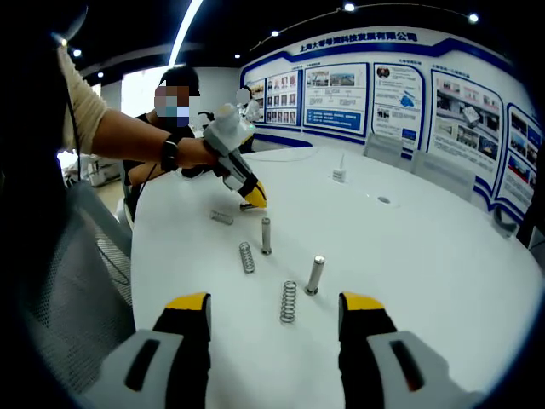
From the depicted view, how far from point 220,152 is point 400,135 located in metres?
2.080

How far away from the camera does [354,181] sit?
0.568 metres

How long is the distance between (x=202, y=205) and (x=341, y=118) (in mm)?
2365

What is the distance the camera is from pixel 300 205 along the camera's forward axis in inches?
15.80

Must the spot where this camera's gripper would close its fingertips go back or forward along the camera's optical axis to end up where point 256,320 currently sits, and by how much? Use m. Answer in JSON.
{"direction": "forward", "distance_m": 0.042}

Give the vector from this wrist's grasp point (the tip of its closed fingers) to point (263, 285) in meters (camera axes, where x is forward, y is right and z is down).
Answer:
(0.088, -0.020, 0.032)

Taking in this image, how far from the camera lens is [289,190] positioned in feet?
1.558

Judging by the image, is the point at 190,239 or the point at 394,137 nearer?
the point at 190,239

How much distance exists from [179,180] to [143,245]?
352 mm

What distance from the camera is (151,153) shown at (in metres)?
0.252

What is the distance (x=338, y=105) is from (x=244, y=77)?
3.034m

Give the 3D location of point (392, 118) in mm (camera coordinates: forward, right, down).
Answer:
(1517, 1324, -1048)

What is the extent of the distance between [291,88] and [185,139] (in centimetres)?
312.1

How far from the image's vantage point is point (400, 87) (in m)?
1.262

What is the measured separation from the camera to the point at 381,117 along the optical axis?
64.58 inches

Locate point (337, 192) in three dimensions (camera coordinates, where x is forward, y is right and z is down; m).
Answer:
(0.469, 0.168, -0.048)

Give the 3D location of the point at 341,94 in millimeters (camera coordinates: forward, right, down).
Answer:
(1940, 877, -1571)

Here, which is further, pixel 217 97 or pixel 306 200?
pixel 217 97

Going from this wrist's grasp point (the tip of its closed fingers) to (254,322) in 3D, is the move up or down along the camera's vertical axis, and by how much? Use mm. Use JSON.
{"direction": "down", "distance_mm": 59}

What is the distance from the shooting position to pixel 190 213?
359mm

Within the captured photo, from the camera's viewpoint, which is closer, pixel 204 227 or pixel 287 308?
pixel 287 308

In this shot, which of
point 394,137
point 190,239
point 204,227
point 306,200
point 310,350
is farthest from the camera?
point 394,137

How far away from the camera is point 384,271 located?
8.85 inches

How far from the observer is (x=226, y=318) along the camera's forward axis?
6.60 inches

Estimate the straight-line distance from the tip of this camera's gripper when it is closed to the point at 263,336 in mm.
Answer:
74

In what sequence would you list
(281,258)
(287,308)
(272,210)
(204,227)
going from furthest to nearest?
(272,210)
(204,227)
(281,258)
(287,308)

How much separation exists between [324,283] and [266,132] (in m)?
3.834
